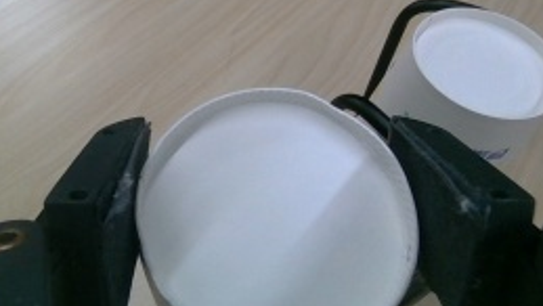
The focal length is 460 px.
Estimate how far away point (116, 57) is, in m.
0.344
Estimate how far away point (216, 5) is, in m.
0.381
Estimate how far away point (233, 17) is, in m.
0.373
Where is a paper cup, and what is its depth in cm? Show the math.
Position in the image: (277, 233)
Edges: (139, 231), (416, 231)
Apparent span = 416 - 139 = 277 px
Physical span: about 4.9 cm
Distance = focal length * physical span / apparent span = 460 * 4.9 / 277 = 8.1 cm
